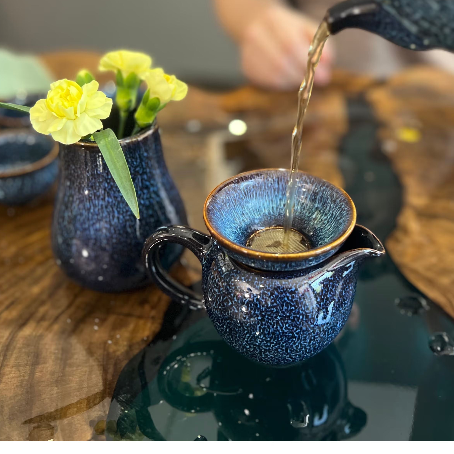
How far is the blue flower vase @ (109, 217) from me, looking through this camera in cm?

48.0 cm.

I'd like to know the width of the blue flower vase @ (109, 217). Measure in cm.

7.9 cm.

